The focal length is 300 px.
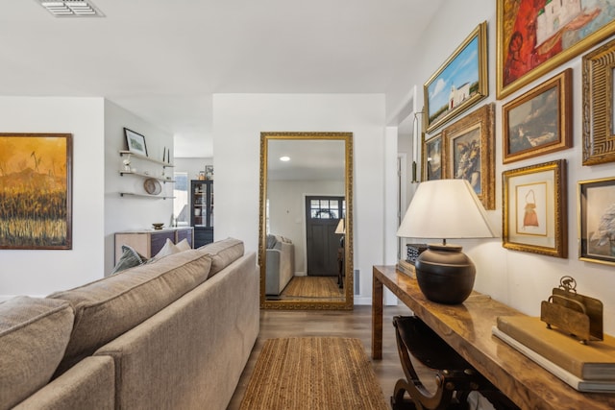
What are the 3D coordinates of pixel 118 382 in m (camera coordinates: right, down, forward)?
(-0.46, 0.43, 0.74)

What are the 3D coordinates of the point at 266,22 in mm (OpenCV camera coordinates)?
(-300, -1342, 2225)

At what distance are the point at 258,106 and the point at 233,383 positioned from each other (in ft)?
9.34

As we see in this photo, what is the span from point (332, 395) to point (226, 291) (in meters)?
0.91

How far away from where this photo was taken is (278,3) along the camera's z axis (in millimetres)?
2021

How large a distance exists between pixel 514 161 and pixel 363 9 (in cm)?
147

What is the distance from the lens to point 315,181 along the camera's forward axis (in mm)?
3566

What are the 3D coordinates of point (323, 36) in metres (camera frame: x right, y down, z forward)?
(0.13, -1.34, 2.41)

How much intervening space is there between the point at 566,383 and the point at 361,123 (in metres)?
3.16

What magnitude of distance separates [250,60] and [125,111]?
2.35 meters

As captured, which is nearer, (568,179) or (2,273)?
(568,179)

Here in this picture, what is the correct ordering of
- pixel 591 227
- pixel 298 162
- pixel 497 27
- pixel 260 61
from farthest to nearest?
pixel 298 162 > pixel 260 61 > pixel 497 27 > pixel 591 227

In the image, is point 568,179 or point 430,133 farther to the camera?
point 430,133

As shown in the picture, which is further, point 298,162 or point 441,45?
point 298,162

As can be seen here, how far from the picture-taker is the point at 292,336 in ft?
8.75

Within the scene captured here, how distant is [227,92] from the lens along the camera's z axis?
3521 mm

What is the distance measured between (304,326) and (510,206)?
2.15m

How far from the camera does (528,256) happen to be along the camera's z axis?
4.12 feet

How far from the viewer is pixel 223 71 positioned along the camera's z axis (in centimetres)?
299

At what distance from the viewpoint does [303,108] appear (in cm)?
356

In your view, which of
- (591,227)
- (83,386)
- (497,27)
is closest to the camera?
(83,386)

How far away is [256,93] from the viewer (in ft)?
11.6

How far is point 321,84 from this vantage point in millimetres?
3277
